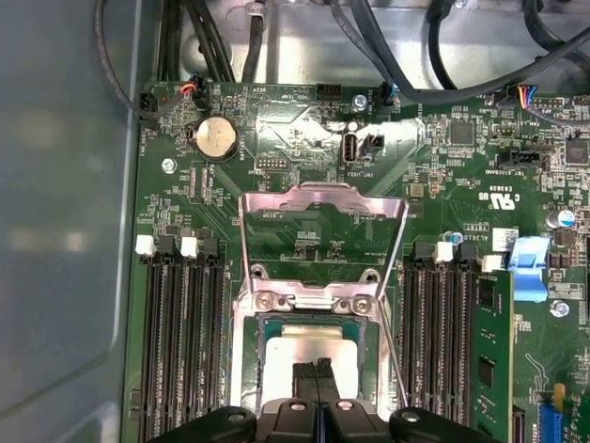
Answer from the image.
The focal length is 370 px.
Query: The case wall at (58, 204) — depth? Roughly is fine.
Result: around 130 millimetres
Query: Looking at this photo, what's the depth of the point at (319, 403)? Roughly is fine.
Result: around 116 millimetres
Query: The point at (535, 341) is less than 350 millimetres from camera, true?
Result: yes
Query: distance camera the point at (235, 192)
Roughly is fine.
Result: around 185 millimetres
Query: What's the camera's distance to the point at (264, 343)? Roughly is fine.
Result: around 175 millimetres
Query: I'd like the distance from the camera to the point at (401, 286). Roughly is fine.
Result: around 181 millimetres
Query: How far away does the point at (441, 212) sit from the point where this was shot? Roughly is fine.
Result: around 185 millimetres
